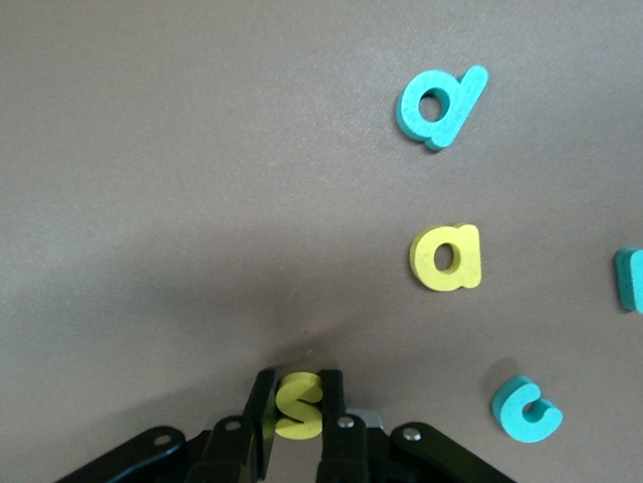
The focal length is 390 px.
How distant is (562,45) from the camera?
5.62 inches

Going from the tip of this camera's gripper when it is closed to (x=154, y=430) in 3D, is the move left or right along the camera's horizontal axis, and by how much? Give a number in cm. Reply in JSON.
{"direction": "left", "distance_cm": 3.9}

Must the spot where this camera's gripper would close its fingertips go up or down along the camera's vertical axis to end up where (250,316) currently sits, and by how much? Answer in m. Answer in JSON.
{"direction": "up", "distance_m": 0.035}

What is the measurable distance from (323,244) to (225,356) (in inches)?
2.33

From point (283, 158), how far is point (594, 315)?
139 mm

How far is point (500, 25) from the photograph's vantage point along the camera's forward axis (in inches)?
5.56

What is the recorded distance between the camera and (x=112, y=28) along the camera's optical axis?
0.138 metres

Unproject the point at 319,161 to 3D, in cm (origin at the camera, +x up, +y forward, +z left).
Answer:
(3.1, 14.5, 0.2)

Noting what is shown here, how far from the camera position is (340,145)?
0.475 feet

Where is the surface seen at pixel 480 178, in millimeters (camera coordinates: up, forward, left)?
(26, 148, -59)

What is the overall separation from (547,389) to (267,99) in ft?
0.527

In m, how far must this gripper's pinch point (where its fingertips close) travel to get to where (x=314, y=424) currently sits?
0.017

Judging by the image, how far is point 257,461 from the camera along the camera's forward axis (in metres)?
0.124

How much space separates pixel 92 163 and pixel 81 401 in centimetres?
9.4

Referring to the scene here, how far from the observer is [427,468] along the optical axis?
97 mm

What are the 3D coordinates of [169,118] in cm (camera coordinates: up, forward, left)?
(4.7, 14.2, 5.7)

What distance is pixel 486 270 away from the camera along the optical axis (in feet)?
0.500

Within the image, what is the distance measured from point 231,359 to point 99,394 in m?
0.055

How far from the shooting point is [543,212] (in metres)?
0.150

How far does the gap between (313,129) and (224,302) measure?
7.4 centimetres

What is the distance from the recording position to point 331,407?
0.131 m

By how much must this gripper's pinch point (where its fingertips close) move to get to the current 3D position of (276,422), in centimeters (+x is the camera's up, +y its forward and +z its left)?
(-0.6, -1.4, 0.8)
